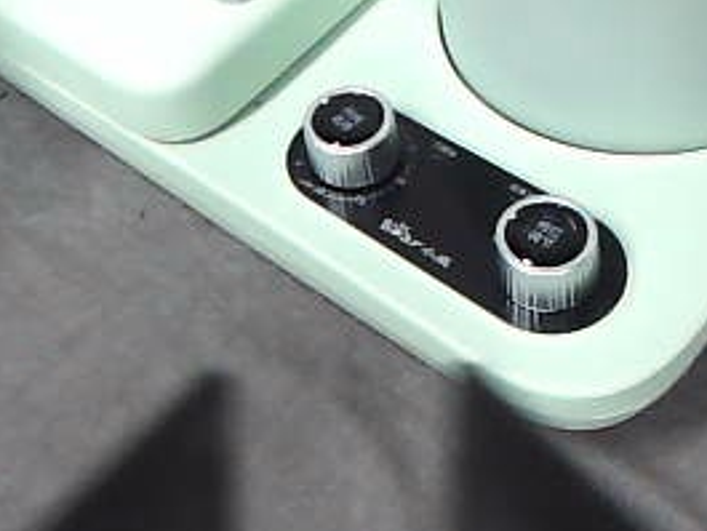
Find the depth of the point at column 233, row 345. Report lengths in m. No need to be exact.
0.46m

I'd like the distance from the camera to the point at column 454, row 22. Report lengths in m. No need to be exact.
0.43m

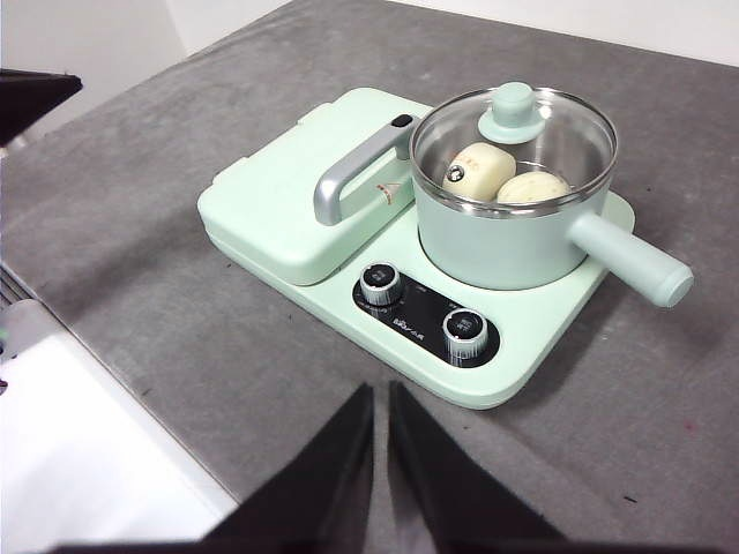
Find the depth of the small steamer seen at column 508, row 221. Report lengths in m. No need to be exact.
0.37m

I'd like the distance from the camera to the point at column 259, row 209. Report lengths in m. No need to be exact.
0.48m

